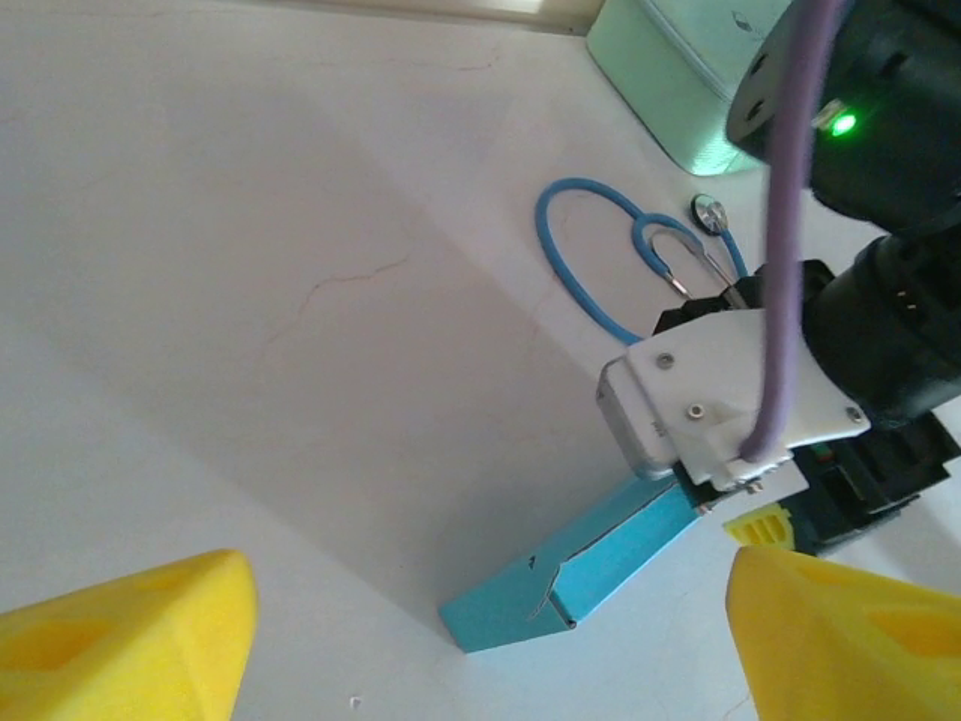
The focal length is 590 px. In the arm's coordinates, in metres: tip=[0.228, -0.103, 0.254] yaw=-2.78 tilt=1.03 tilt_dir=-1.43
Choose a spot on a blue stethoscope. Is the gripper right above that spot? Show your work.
Blue stethoscope: pixel (553, 247)
Going straight down, the gripper lands at: (325, 672)
Offset right in the image ~ 0.141 m
Offset up in the image ~ 0.304 m
Image right, in the arm's axes = (cos(yaw), sin(yaw)) = (cos(-2.78), sin(-2.78)) = (-0.935, -0.354)
Image up, in the arm's axes = (-sin(yaw), cos(yaw)) = (0.354, -0.935)
Move = offset right * image right + offset up * image up = 0.141 * (-0.935, -0.354) + 0.304 * (0.354, -0.935) = (-0.024, -0.334) m
Goal = tip + move = (0.228, -0.103) + (-0.024, -0.334) = (0.204, -0.437) m
Length of the move = sqrt((-0.024)**2 + (-0.334)**2) = 0.335 m
Lined up (within 0.02 m)? 0.335 >= 0.02, so no
